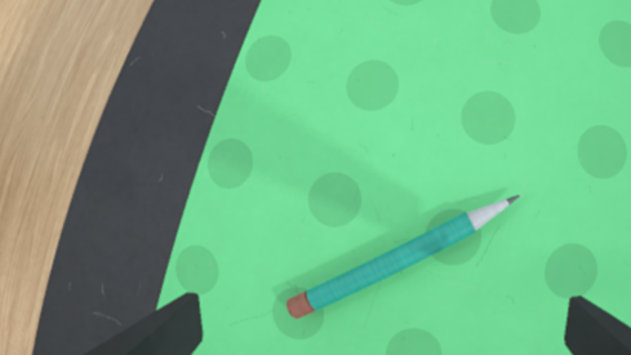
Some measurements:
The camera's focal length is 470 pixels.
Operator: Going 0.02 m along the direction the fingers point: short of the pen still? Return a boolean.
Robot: true
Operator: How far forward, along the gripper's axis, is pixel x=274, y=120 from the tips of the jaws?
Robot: 0.073 m
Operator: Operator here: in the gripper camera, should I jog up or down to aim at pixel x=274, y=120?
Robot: up
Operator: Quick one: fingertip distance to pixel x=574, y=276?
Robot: 0.085 m
